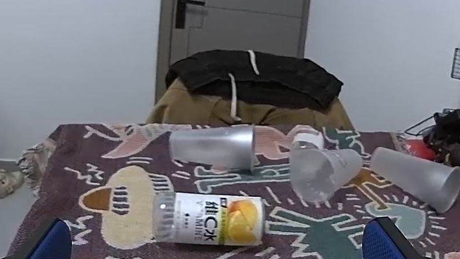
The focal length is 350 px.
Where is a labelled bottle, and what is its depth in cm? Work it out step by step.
Pixel: (209, 219)
Edges: (154, 216), (265, 223)
Apparent span = sqrt((265 - 154)^2 + (223 - 216)^2) = 111 px
True span: about 13.1 cm
Distance = focal length * true span / apparent span = 350 * 13.1 / 111 = 41.3 cm
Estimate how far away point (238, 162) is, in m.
0.612
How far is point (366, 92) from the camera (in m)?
1.536
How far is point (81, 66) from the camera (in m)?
1.815
